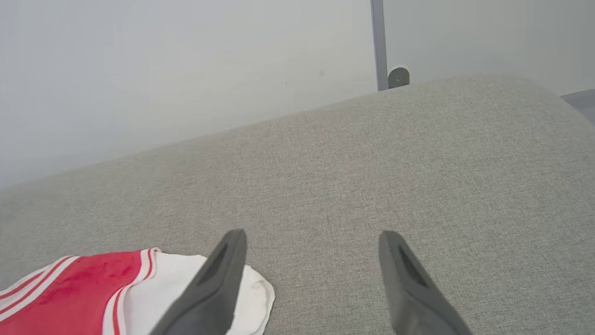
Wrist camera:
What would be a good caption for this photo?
A gripper hovers over a grey surface beside a red and white cloth.
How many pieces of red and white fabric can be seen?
There is one piece of red and white fabric.
Depth of the spot at <9, 331> from the viewer? Roughly is fine.
26 centimetres.
Verify: pixel <410, 224> has smaller depth from the camera than pixel <101, 120>. (Y/N)
Y.
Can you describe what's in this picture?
A red and white piece of cloth lies on a grey fabric-like surface at the lower left, with two dark gripper fingers reaching in from the bottom and pale panels behind.
